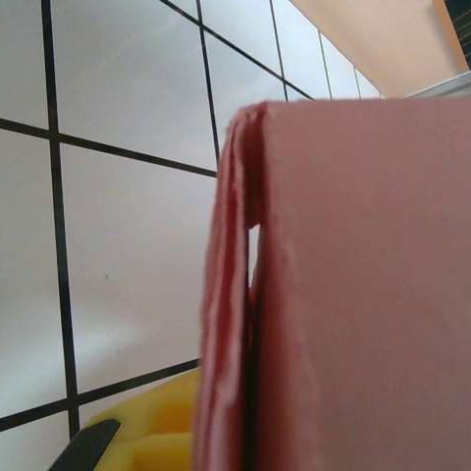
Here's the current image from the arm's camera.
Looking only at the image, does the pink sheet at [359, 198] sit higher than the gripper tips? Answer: Yes.
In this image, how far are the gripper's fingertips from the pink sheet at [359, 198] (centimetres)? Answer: It measures 5.0 centimetres.
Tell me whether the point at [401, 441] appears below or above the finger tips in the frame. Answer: In the frame, the point at [401, 441] is below the finger tips.
